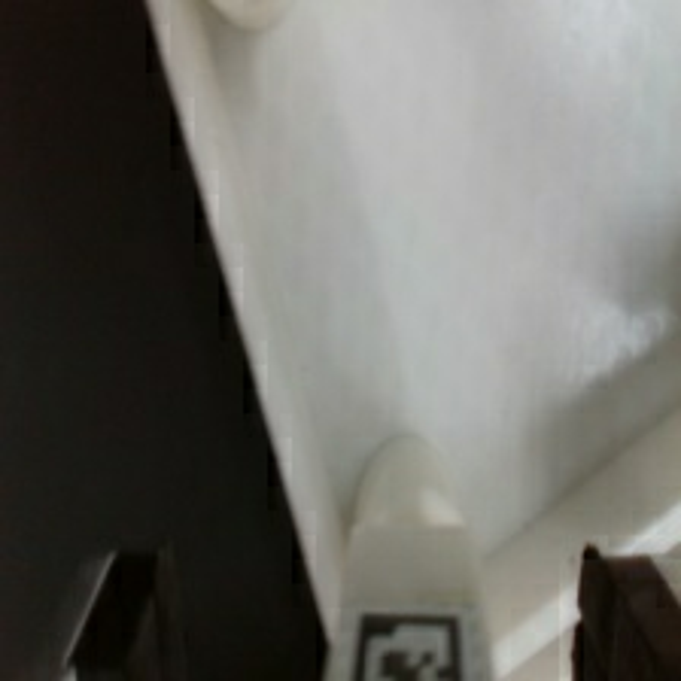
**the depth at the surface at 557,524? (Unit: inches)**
About 6 in.

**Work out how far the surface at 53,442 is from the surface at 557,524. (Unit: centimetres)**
About 17 cm.

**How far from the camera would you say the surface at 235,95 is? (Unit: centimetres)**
About 14 cm.

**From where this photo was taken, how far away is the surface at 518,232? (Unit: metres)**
About 0.15 m.

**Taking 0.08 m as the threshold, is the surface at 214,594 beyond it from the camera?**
Yep.

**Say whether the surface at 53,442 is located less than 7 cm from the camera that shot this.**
Nope.

